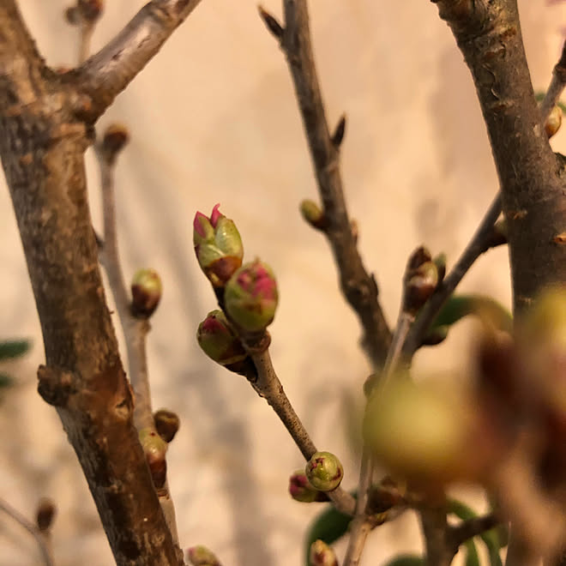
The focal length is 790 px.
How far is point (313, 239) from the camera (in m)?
0.168
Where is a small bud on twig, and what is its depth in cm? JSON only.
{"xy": [146, 292], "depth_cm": 11.7}
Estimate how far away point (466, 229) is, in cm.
17.5
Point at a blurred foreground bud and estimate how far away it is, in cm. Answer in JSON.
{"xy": [424, 433], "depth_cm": 6.4}
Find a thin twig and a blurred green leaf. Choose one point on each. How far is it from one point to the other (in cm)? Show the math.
Thin twig: pixel (451, 280), depth ≈ 10.3 cm
Blurred green leaf: pixel (472, 308), depth ≈ 13.3 cm
Offset in the image plane ≈ 1.1 cm
Depth offset = 13.3 - 10.3 = 3.0 cm
Total distance = sqrt(offset in the image plane^2 + depth offset^2) = sqrt(1.1^2 + 3.0^2) = 3.2 cm
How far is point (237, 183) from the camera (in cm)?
16.0
